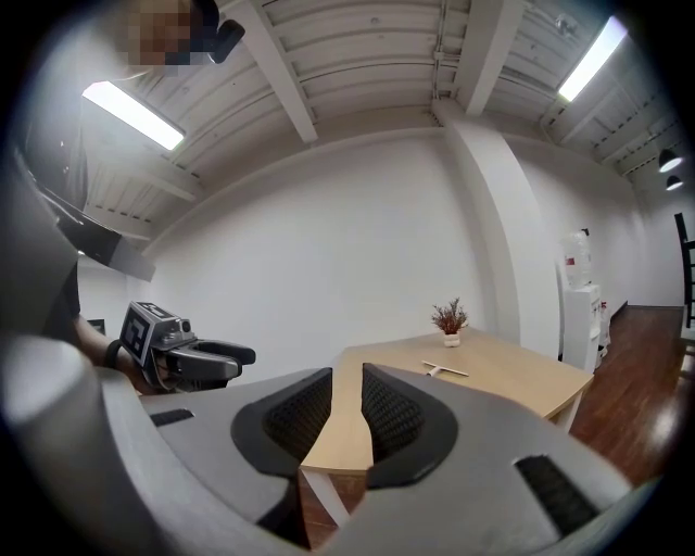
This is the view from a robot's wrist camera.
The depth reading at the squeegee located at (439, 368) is sixty-four centimetres.
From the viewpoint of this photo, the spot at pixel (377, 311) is one hundred twenty-seven centimetres away.
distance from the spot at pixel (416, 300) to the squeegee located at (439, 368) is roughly sixty-five centimetres
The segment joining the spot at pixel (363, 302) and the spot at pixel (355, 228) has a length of sixty-two centimetres.
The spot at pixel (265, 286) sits one hundred forty-six centimetres from the camera.
